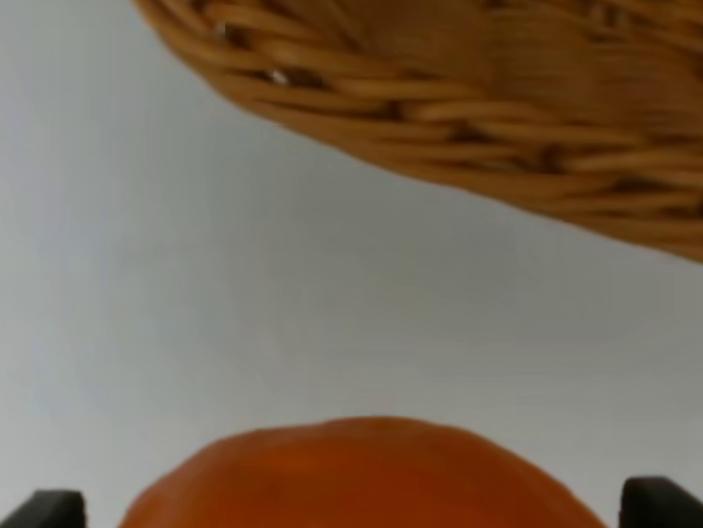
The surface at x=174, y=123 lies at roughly 18.8 cm from the camera.
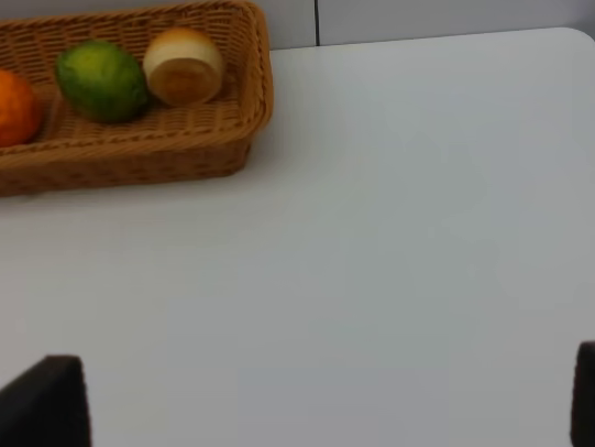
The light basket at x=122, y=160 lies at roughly 51.1 cm from the camera.
